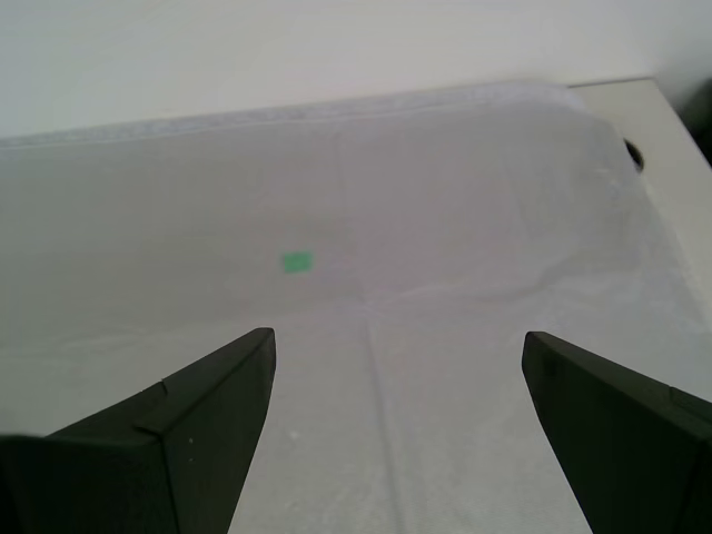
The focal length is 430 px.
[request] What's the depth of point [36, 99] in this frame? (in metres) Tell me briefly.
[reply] Approximately 0.404 m.
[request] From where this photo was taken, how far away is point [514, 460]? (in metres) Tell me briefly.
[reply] 0.340 m from the camera.
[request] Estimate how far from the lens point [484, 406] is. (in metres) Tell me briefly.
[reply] 0.355 m.
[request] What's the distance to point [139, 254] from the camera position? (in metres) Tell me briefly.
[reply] Somewhere near 0.390 m.
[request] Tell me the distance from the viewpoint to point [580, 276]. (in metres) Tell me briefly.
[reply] It's about 0.403 m away.
